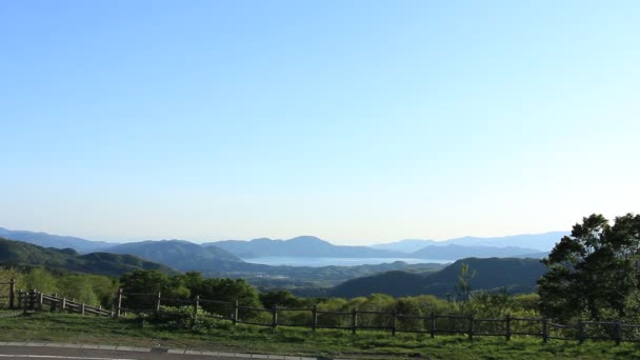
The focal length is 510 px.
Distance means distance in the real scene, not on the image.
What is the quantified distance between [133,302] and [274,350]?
6556 cm

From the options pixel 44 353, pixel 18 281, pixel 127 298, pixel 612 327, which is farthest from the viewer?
pixel 127 298

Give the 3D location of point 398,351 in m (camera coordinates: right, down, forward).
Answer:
(3.07, 6.71, 20.03)

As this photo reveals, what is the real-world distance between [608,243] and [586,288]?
147 inches

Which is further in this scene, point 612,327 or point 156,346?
point 612,327

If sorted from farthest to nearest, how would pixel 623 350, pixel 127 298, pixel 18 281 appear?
pixel 127 298 > pixel 18 281 > pixel 623 350

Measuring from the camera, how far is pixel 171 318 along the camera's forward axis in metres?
23.5

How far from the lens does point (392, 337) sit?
23172 mm

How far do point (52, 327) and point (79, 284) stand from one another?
205ft

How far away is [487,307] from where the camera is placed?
49562mm

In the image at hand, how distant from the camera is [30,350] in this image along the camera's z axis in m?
17.7

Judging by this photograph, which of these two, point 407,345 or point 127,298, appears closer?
point 407,345

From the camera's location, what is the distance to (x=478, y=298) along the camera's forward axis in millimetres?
53375

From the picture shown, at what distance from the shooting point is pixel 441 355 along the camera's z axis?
19484 mm

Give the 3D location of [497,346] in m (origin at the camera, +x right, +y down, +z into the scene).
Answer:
(7.55, 7.10, 21.75)

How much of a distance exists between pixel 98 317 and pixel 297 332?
1002 centimetres

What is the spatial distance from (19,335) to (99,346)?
3874 millimetres

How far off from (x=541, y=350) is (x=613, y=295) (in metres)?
19.0

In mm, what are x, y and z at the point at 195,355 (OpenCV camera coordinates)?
(-4471, 6281, 18312)

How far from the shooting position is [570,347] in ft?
71.7

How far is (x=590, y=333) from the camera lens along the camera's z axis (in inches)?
1138

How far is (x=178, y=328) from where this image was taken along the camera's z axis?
22609 mm

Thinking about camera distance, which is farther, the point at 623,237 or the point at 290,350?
the point at 623,237
